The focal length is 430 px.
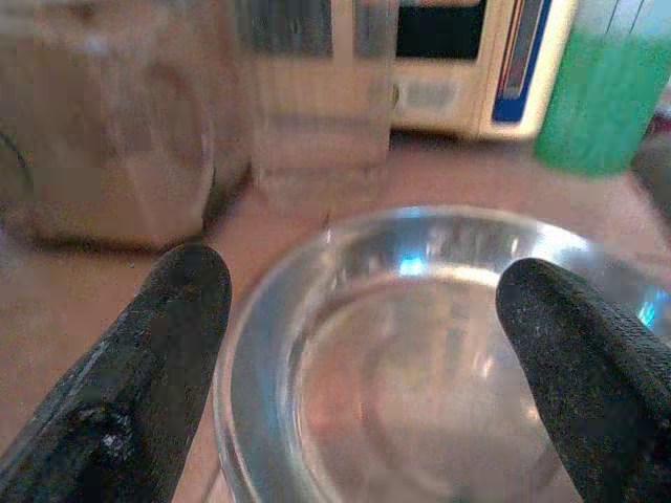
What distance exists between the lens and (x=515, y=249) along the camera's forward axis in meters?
0.20

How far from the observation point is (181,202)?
204mm

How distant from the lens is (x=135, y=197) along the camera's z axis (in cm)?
19.4

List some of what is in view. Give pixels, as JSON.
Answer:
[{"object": "bowl", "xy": [440, 347]}]

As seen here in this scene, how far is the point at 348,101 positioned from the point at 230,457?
0.19 meters

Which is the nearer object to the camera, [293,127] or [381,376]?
[381,376]

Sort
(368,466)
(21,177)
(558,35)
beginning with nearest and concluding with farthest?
(368,466) → (21,177) → (558,35)

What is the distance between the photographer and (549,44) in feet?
0.77

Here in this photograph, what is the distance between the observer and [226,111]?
21.6cm

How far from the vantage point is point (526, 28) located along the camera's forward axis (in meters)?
0.23

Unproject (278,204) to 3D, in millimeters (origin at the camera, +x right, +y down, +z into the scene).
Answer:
(-37, -28, 250)

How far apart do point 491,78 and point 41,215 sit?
0.849ft

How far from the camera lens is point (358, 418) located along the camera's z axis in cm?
15.1

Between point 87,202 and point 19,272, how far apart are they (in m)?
0.06

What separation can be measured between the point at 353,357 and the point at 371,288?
0.04 metres

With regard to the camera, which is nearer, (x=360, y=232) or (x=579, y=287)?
(x=579, y=287)

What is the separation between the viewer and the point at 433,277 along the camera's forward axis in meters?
0.20

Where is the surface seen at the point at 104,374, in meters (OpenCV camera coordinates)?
(-0.033, 0.017, 0.059)
